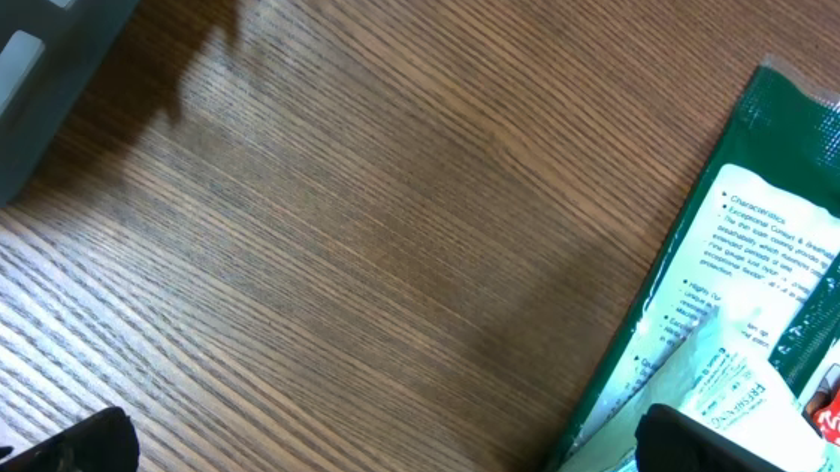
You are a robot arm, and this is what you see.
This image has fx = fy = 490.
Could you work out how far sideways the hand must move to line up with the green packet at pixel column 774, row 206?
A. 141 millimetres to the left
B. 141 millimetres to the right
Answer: B. 141 millimetres to the right
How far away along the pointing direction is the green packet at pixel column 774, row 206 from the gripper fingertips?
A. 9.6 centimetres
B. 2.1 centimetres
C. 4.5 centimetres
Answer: A. 9.6 centimetres
